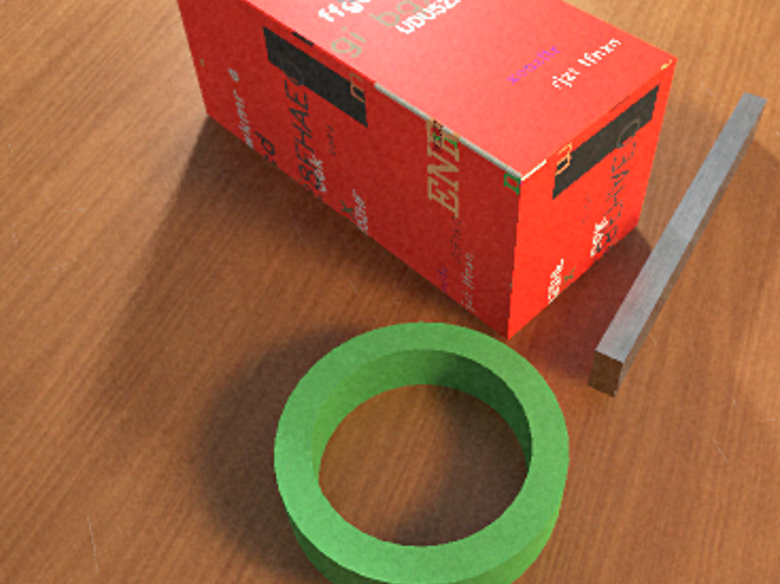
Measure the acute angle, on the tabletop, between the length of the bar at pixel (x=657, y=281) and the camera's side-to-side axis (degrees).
58 deg
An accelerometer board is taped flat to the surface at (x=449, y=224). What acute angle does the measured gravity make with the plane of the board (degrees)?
0 deg
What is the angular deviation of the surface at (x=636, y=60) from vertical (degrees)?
90 deg
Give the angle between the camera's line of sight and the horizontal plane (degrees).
51 deg
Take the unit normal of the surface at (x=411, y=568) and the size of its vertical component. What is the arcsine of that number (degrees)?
90 deg
